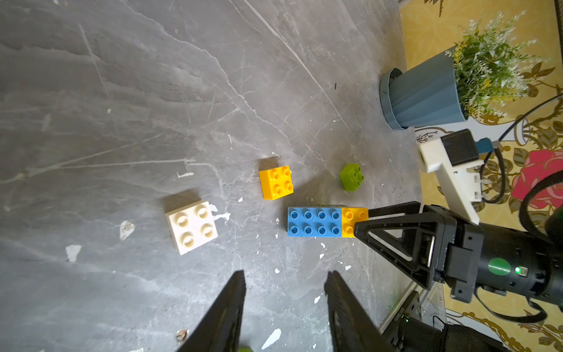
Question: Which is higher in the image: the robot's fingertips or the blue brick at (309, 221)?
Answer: The blue brick at (309, 221) is higher in the image.

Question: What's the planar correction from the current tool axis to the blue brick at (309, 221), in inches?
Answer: Aligning the claw with the blue brick at (309, 221) in the gripper frame takes 1.3 in right and 2.6 in down.

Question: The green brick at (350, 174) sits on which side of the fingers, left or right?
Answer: Looks like right.

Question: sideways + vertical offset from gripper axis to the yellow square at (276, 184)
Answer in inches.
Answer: The gripper should go 0.2 in left and 0.9 in down.

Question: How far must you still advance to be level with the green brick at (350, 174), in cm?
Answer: Close to 21.2 cm.

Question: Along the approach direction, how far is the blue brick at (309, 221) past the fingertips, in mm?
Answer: Still 120 mm.

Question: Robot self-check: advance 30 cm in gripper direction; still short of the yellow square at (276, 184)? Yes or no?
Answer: No

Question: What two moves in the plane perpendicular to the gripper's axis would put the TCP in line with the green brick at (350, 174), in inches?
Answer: To center the green brick at (350, 174) on the tool axis, the gripper moves 4.2 in right and 2.2 in down.

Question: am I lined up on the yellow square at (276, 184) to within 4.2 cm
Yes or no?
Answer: Yes

